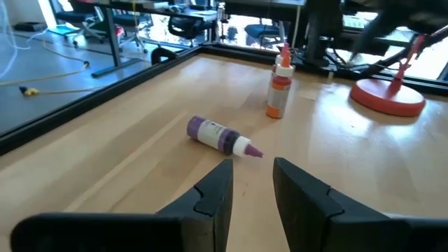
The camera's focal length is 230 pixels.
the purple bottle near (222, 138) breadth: 3 cm
